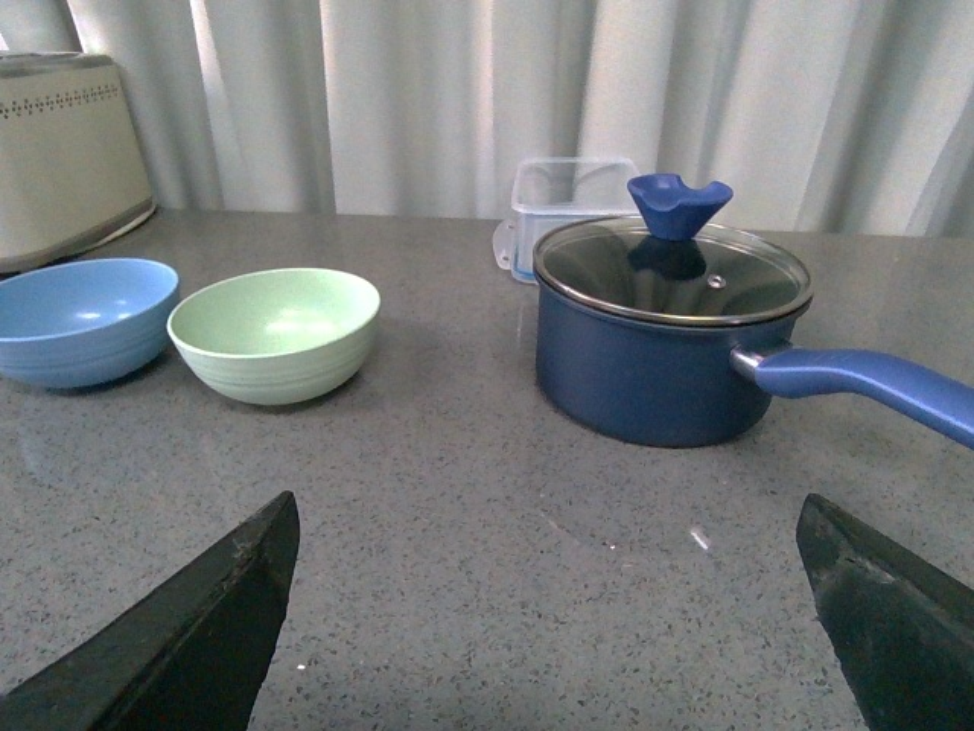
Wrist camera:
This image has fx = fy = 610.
Direction to move the gripper sideways, away from the green bowl at x=279, y=335: right.
Compared with the green bowl at x=279, y=335, the blue bowl at x=79, y=346 sits to the left in the photo.
